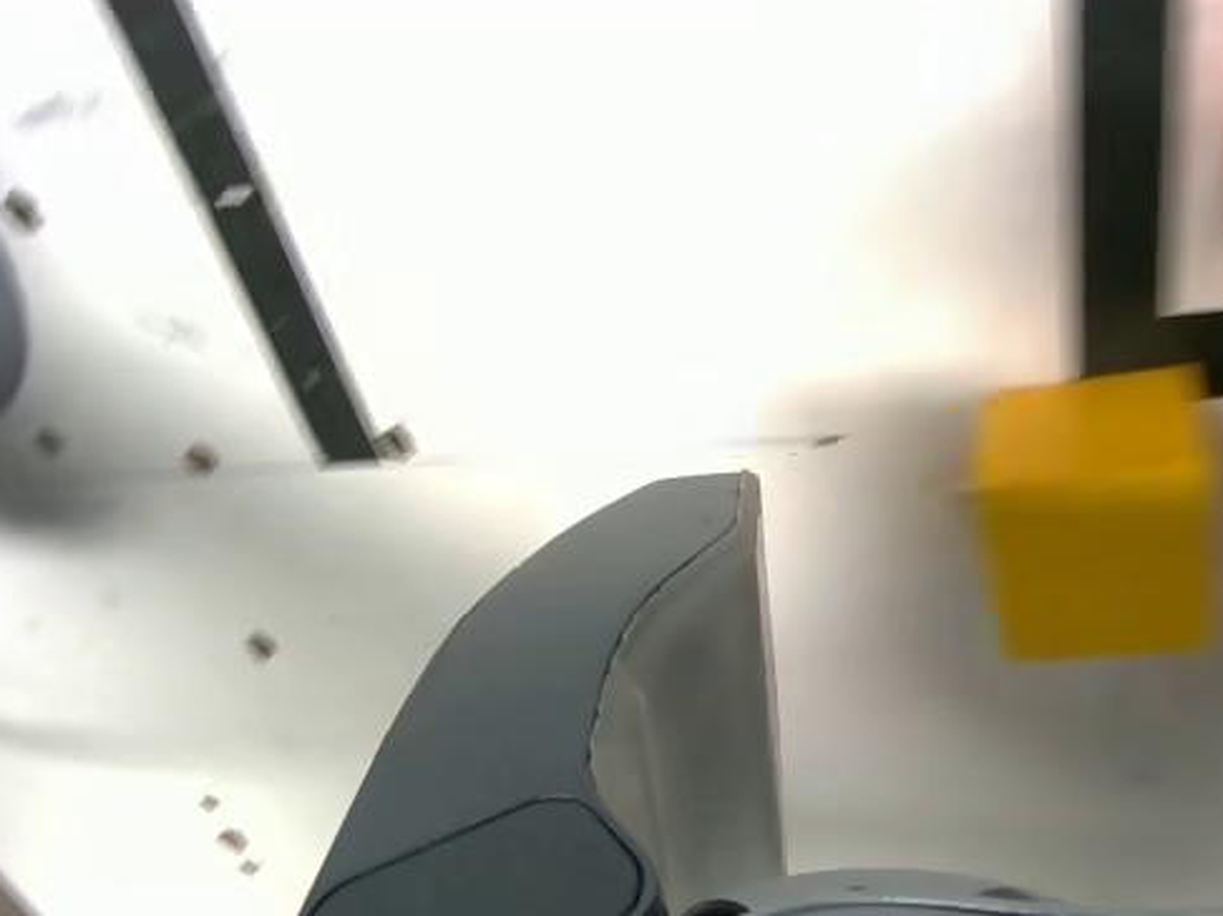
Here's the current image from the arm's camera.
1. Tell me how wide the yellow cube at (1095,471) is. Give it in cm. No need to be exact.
4
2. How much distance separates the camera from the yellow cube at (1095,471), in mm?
169
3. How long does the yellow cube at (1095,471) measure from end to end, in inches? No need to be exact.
2
